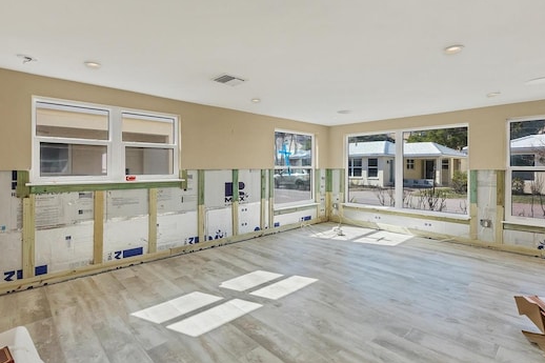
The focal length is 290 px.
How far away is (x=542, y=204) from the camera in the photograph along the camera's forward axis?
4.41 metres

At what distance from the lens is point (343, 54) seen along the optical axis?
2.68 metres

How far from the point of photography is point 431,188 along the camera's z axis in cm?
572

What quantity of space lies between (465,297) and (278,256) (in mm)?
2502

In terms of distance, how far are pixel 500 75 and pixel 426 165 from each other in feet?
9.15

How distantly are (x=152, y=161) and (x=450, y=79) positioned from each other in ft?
14.2

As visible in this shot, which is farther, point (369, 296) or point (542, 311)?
point (369, 296)

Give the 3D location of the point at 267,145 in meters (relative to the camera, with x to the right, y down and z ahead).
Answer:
(-0.08, -0.76, 5.96)

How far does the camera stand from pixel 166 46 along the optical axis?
8.55 feet

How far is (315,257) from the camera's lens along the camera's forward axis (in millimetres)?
4492

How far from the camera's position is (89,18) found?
213 centimetres

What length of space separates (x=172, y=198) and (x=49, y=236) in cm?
154

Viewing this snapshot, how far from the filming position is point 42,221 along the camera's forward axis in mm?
3613

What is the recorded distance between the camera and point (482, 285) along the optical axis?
3.33 m

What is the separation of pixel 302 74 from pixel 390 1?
1.54 meters

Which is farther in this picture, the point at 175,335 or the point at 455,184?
the point at 455,184

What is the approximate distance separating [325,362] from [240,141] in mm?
4099

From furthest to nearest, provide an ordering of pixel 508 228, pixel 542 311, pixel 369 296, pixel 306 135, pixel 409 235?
1. pixel 306 135
2. pixel 409 235
3. pixel 508 228
4. pixel 369 296
5. pixel 542 311

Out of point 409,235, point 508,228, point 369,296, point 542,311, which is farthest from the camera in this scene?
point 409,235

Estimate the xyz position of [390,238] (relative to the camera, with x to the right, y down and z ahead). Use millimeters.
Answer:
(2336, 1105, 5580)

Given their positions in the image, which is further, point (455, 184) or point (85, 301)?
point (455, 184)

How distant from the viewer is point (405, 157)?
599cm

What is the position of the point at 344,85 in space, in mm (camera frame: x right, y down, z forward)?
(963, -1277, 3720)
